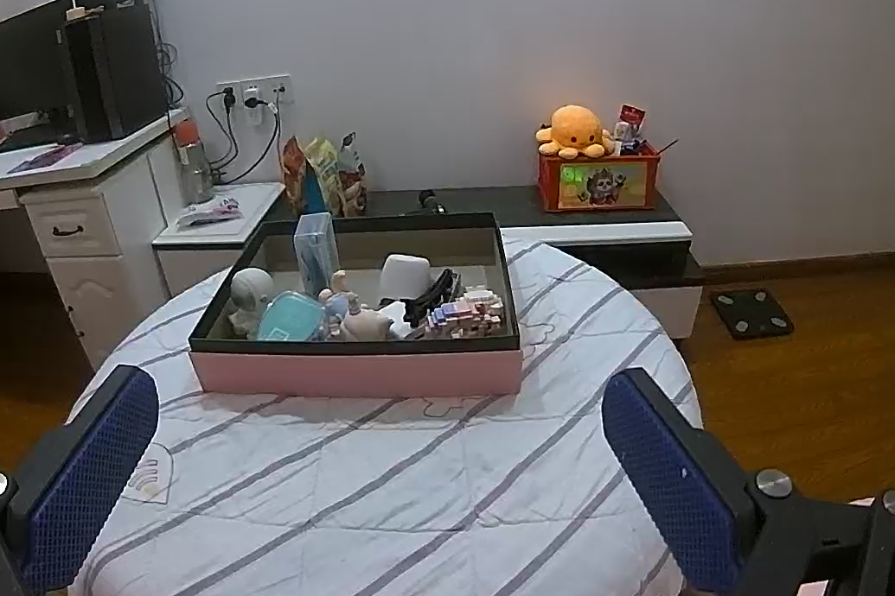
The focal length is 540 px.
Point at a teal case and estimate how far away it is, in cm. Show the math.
Pixel: (292, 317)
Endpoints: (262, 317), (324, 317)
Size in the image = 324 - 262 = 62 px
Physical size ≈ 5.5 cm
Distance from the camera = focal length × physical size / size in the image = 540 × 5.5 / 62 = 47.9 cm
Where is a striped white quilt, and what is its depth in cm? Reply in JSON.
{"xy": [387, 511], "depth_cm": 31.7}
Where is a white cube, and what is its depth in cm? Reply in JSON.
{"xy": [406, 274], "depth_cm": 50.4}
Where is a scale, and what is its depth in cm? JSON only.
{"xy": [752, 313], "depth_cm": 141.2}
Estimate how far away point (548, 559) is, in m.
0.27
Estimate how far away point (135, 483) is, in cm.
34.5
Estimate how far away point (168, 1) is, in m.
1.50
